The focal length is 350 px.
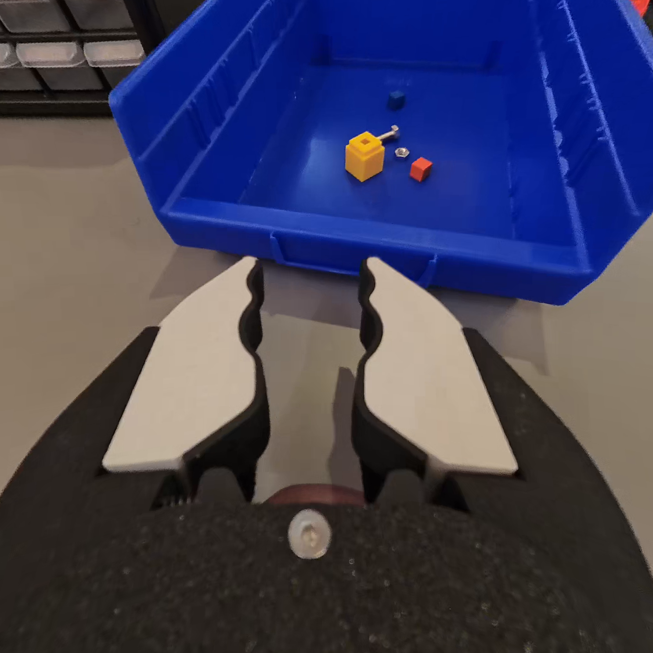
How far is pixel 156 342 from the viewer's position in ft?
0.28

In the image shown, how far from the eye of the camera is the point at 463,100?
0.948 feet

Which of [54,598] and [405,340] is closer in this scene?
[54,598]

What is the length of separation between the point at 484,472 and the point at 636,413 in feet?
0.51

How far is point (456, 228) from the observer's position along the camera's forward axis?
0.735 ft

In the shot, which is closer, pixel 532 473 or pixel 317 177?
pixel 532 473

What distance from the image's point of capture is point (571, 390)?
17.7 cm

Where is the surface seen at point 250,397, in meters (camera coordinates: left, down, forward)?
(0.016, 0.014, 0.075)

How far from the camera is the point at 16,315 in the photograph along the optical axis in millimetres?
207

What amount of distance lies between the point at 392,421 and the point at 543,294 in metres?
0.13

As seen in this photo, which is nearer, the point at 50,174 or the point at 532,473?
the point at 532,473

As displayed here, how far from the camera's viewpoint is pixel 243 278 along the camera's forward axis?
109 mm

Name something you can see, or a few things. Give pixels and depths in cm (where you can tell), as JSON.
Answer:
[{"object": "yellow block", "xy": [364, 157], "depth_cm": 22.9}, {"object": "blue bin", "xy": [348, 241], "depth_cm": 15.9}, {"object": "black drawer cabinet", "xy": [6, 4], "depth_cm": 23.1}, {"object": "small blue cube", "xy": [395, 100], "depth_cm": 27.8}, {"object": "metal bolt", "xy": [389, 135]}, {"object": "red cube", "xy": [420, 169], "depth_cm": 23.4}]

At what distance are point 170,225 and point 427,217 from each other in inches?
6.21

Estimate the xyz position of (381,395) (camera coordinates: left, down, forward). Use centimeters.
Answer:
(-1.1, 1.4, 7.7)

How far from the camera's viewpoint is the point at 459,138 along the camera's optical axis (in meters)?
0.27

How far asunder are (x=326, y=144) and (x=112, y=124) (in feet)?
0.66

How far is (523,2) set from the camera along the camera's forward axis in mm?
266
